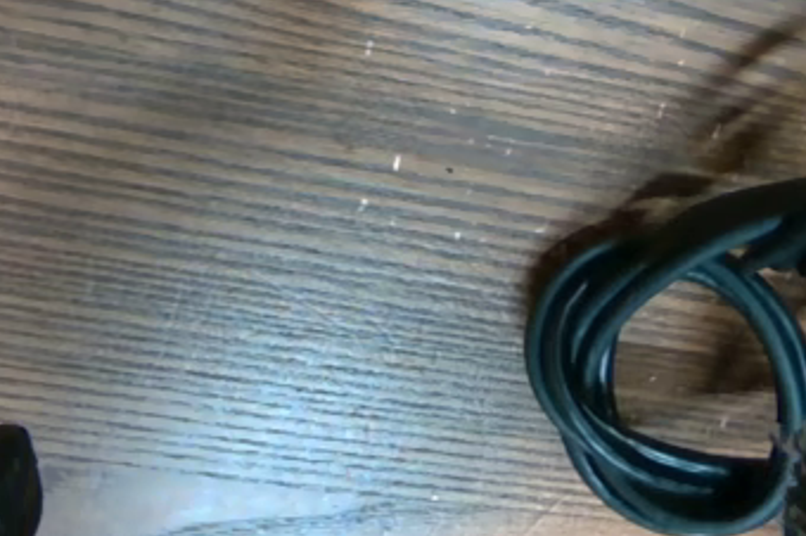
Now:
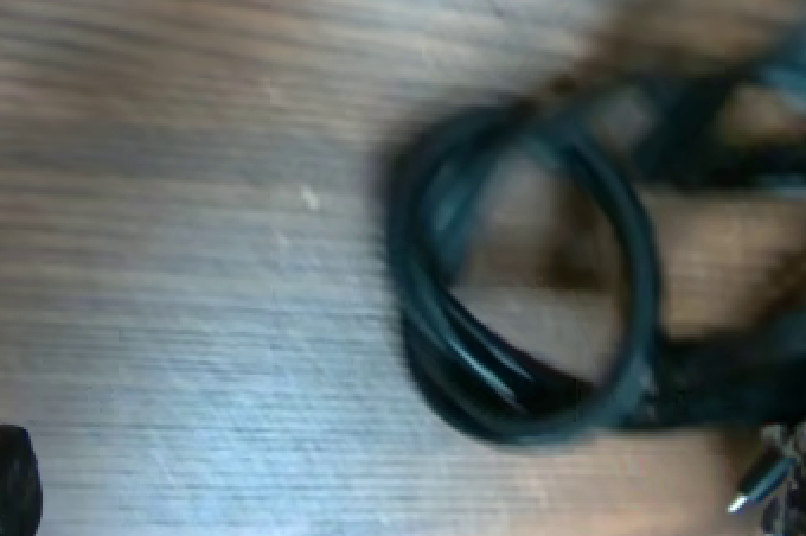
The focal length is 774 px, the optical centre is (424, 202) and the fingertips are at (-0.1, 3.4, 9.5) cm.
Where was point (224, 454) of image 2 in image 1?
[281, 412]
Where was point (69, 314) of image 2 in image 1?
[142, 254]
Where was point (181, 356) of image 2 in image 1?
[249, 308]
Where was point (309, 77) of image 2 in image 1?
[405, 32]
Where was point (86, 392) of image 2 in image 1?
[151, 333]
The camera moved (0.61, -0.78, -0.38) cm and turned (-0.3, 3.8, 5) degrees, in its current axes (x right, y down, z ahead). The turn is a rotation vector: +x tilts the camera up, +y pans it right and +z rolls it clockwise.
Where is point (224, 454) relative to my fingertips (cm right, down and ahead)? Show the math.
Match in image 1: (281, 412)
Lens distortion: small
Corrected for the turn = (281, 412) rotated by (0.3, -3.8, -5) degrees = (247, 425)
Disparity in y = 425 - 454 = -29 px
Pixels from centre = 425 - 202 = 223 px
Depth = (focal length * move down - pixels from centre * move ahead) / disparity = (774 * (-0.78) - 223 * (-0.38)) / (-29) = (-603.72 - (-84.74)) / (-29) = -518.98 / (-29) = 17.9 cm
Right of the camera = (x - centre x) * depth / focal length = (224 - 424) * 17.9 / 774 = -4.6 cm
Down from the camera = (y - centre y) * depth / focal length = (454 - 202) * 17.9 / 774 = 5.8 cm
From the fingertips = (right, down, depth) - fingertips = (-4.6, 5.8, 17.9) - (-0.1, 3.4, 9.5) = (-4.5, 2.4, 8.4) cm
If I closed now, would that point be between the fingertips? no
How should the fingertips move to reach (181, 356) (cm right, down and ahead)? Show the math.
Match in image 1: (249, 308)
Lens distortion: small
Corrected for the turn = (249, 308) rotated by (0.3, -3.8, -5) degrees = (204, 323)
Disparity in y = 323 - 356 = -33 px
Pixels from centre = 323 - 202 = 121 px
Depth = (focal length * move down - pixels from centre * move ahead) / disparity = (774 * (-0.78) - 121 * (-0.38)) / (-33) = (-603.72 - (-45.98)) / (-33) = -557.74 / (-33) = 16.9 cm
Right of the camera = (x - centre x) * depth / focal length = (181 - 424) * 16.9 / 774 = -5.3 cm
Down from the camera = (y - centre y) * depth / focal length = (356 - 202) * 16.9 / 774 = 3.4 cm
From the fingertips = (right, down, depth) - fingertips = (-5.3, 3.4, 16.9) - (-0.1, 3.4, 9.5) = (-5.2, 0.0, 7.4) cm
If I closed now, would that point be between the fingertips? no
